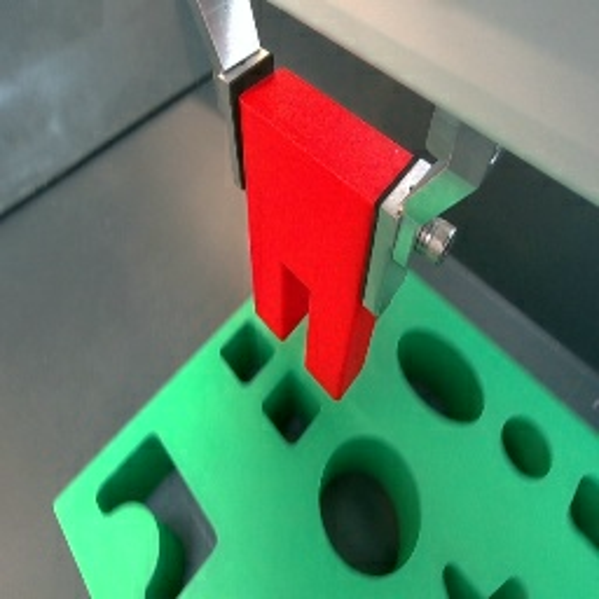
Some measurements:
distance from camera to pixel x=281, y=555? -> It's 177 millimetres away.
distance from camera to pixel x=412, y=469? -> It's 193 millimetres away.
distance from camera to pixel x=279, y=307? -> It's 183 millimetres away.
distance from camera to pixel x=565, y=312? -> It's 267 millimetres away.
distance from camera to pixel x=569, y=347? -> It's 274 millimetres away.
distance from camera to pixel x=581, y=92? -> It's 58 millimetres away.
